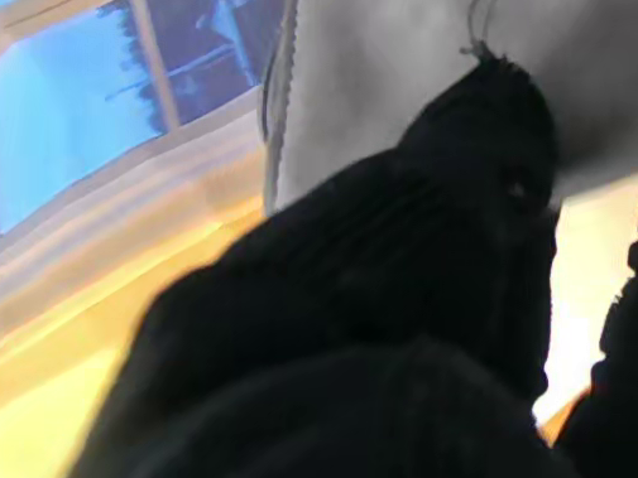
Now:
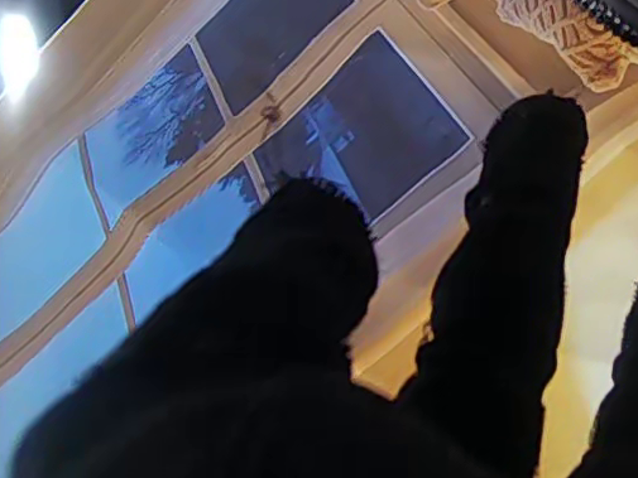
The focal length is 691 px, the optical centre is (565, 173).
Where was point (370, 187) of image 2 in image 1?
[260, 49]
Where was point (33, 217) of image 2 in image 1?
out of view
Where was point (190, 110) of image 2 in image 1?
out of view
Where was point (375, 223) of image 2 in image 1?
[260, 89]
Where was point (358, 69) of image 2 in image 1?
out of view
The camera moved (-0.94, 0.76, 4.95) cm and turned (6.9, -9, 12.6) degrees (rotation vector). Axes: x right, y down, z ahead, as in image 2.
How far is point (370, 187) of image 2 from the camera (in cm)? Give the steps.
Same point in image 1: (260, 49)
Lens distortion: small
Corrected for the turn = (260, 49) rotated by (-6.9, 9, -12.6) degrees = (374, 191)
Shift in x = 374 - 370 = 4 px, too small to triangulate
Estimated depth ≈ 70.7 cm
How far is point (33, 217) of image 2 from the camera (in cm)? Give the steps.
Same point in image 1: out of view, so can't triangulate
Estimated depth ≈ 95.8 cm
